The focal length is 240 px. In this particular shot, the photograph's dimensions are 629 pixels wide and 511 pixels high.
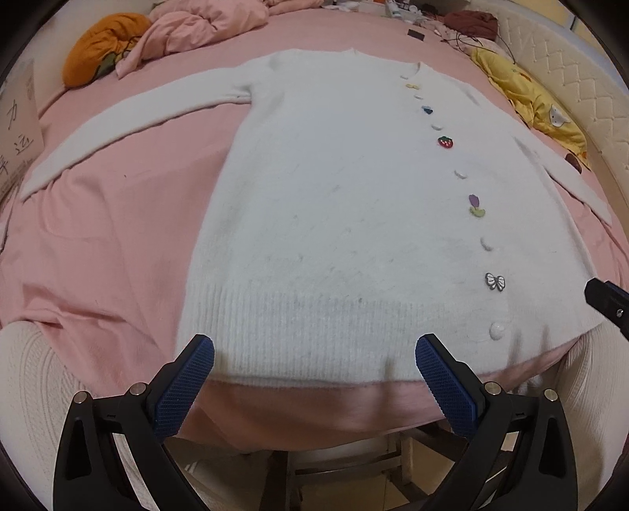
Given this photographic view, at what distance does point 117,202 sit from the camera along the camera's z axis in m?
0.178

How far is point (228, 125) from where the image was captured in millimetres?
227

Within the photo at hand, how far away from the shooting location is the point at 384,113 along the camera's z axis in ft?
0.812

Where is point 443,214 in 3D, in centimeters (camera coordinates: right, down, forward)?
(11.3, -4.6, 18.8)

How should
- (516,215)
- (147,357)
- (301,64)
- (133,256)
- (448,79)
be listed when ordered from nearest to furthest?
(147,357)
(133,256)
(516,215)
(301,64)
(448,79)

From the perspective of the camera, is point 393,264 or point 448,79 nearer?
point 393,264

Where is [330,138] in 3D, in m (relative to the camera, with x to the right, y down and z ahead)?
(0.016, -0.129, 0.217)

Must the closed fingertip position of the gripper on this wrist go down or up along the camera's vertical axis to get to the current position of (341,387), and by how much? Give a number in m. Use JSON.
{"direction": "down", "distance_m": 0.042}

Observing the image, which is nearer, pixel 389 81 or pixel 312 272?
pixel 312 272

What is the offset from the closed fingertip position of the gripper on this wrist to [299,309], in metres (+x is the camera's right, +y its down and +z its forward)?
(-0.009, -0.009, 0.019)

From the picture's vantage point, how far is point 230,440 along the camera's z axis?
0.125 metres

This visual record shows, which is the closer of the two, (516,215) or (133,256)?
(133,256)

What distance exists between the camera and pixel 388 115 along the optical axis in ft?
0.808

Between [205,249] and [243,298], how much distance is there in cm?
4.5

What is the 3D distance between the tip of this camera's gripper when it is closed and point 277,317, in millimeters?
28

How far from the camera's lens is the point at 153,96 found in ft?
0.860

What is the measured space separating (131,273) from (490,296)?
11.40 inches

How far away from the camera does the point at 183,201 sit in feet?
0.604

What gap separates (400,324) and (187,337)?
136mm

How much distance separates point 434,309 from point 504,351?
82mm

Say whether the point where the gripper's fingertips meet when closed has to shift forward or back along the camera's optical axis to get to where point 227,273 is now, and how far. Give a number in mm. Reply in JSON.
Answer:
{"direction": "forward", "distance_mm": 23}

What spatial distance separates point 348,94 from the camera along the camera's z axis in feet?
0.852

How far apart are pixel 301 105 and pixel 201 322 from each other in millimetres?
253

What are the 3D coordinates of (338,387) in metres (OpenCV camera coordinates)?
(0.016, 0.077, 0.141)

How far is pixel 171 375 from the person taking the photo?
7.0 centimetres

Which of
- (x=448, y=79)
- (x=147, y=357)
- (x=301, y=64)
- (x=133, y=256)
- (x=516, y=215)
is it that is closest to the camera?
(x=147, y=357)
